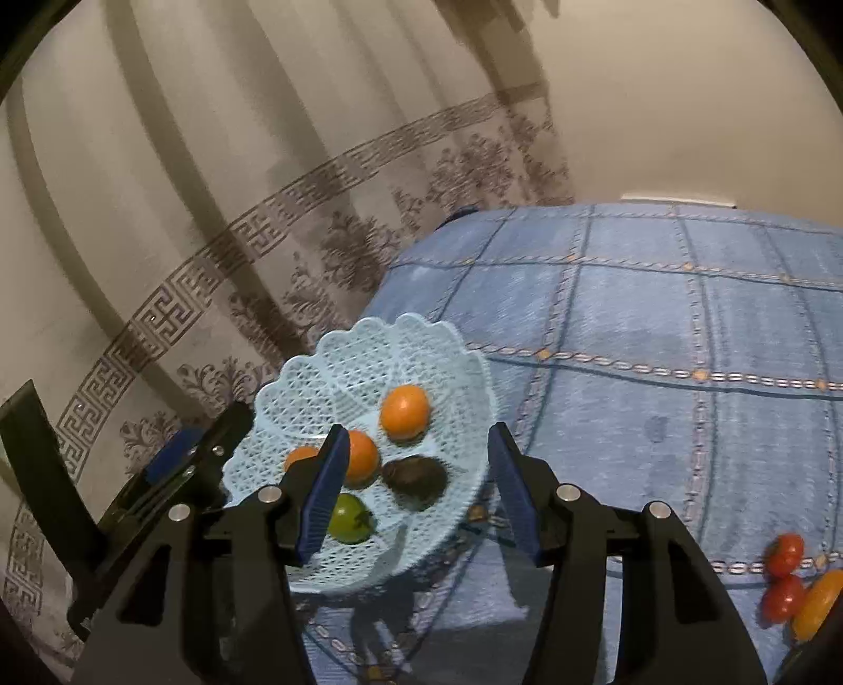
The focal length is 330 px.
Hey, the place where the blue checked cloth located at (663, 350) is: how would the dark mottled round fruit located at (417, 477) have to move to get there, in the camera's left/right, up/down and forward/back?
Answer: 18.3 cm right, 8.5 cm up, 1.5 cm back.
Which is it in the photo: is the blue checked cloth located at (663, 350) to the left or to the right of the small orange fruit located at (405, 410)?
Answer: Right.
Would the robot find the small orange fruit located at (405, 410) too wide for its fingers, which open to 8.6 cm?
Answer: No.
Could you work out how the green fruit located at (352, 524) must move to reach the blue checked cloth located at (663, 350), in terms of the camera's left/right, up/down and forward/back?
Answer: 22.3 cm right, 10.8 cm up, 1.3 cm forward.
